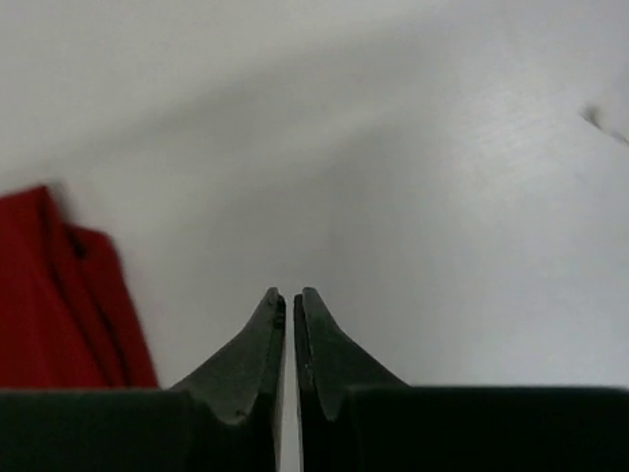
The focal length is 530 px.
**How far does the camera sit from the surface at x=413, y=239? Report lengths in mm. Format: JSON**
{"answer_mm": 224}

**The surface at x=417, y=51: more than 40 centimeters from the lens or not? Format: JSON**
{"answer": false}

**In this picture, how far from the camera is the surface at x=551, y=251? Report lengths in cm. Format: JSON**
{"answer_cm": 21.6}

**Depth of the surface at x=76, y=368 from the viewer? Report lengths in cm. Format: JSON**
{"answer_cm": 24.4}

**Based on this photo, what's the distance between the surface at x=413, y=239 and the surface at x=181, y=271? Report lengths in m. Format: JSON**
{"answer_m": 0.106}

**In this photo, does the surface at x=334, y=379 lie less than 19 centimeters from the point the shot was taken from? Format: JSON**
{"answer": true}

